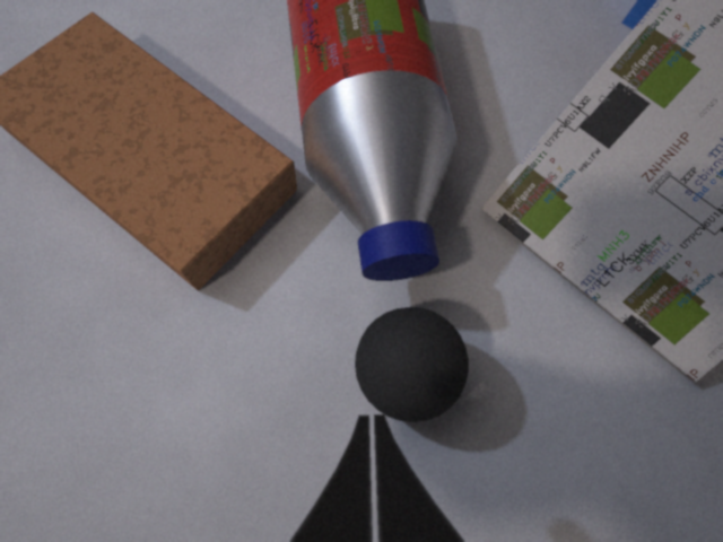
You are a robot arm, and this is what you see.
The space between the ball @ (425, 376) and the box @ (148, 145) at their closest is 6.8 centimeters.
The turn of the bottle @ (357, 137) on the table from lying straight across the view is 82 degrees.
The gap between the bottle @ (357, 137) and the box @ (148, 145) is 0.5 centimeters.
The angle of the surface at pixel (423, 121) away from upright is 52 degrees.
